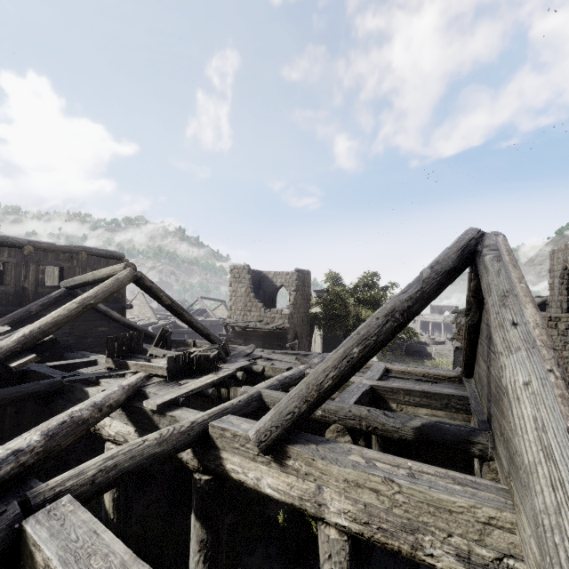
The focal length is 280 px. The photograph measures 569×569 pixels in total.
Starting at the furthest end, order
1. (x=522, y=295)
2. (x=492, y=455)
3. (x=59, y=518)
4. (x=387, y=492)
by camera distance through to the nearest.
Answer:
(x=492, y=455), (x=387, y=492), (x=522, y=295), (x=59, y=518)

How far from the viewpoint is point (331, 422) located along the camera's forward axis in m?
5.43

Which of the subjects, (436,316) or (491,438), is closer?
(491,438)

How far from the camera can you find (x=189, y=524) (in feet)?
30.9

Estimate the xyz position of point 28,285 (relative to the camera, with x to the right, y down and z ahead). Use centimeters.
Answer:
(-1119, 6, 1241)

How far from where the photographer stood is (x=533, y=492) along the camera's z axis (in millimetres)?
1752

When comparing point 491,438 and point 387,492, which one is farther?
point 491,438

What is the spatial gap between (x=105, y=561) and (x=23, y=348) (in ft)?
20.3

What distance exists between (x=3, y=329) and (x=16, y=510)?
24.5ft

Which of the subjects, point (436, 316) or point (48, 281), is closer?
point (48, 281)

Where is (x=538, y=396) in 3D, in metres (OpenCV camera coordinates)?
(1.90, 0.84, 2.13)

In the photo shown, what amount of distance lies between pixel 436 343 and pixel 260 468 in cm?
5166

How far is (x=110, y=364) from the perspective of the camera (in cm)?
759

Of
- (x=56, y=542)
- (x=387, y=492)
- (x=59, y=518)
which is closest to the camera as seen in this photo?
(x=56, y=542)

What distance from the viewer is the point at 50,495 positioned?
2.93m

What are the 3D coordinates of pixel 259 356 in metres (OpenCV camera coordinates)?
(-0.88, 2.48, 9.88)

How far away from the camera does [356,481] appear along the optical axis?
139 inches

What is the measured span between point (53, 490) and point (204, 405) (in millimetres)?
11212

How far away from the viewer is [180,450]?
4.34 m

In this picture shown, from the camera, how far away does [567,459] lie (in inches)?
69.3

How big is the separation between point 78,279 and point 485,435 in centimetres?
1283

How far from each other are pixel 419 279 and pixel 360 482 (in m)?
2.99

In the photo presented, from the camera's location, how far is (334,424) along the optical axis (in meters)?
5.37
